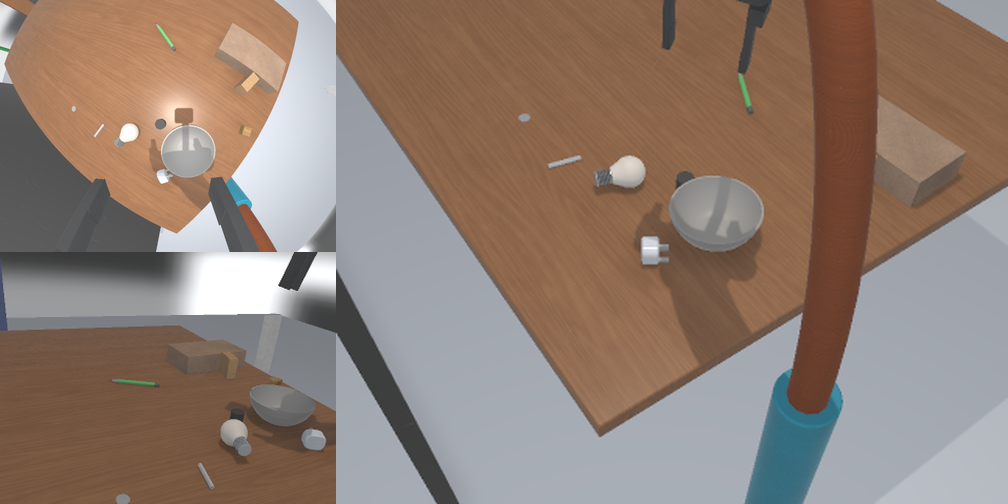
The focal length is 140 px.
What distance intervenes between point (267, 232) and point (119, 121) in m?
2.503

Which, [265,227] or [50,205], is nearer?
[50,205]

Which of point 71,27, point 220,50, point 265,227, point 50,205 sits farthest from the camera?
point 265,227

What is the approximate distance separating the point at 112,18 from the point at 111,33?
0.085 m

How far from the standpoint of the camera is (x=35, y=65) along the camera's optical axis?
0.435 m

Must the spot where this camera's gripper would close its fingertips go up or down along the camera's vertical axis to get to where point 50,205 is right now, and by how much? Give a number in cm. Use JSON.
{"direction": "down", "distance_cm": 27.3}

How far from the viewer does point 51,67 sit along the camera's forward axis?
1.395 ft

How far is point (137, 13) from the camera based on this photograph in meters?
0.379

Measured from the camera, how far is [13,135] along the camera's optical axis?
423 millimetres

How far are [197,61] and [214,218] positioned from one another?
1.633 metres

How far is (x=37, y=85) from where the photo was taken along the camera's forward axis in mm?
440

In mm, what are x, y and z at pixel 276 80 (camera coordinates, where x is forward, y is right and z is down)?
(306, 327, -135)

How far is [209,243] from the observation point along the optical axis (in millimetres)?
1321

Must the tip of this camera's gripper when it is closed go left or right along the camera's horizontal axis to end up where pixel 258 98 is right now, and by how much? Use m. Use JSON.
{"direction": "right", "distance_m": 0.301}

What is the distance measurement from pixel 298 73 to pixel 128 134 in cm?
198.5

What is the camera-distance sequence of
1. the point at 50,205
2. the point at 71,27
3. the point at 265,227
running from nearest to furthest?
the point at 50,205 → the point at 71,27 → the point at 265,227

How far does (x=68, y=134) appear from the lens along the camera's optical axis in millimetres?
436

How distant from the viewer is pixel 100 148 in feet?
1.401

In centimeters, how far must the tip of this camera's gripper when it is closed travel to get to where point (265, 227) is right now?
232.8

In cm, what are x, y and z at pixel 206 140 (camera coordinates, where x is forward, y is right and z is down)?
(37.0, 10.7, 4.1)

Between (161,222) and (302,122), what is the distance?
184.8cm

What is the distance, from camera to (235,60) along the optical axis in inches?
12.78

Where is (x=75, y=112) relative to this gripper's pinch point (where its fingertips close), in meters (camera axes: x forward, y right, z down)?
(0.314, -0.332, -0.106)

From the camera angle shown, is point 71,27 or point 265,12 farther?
point 71,27

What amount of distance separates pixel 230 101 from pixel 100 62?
1.486ft

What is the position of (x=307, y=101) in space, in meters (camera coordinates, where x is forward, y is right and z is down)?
(1.073, 1.775, -0.313)

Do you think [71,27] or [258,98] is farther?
[71,27]
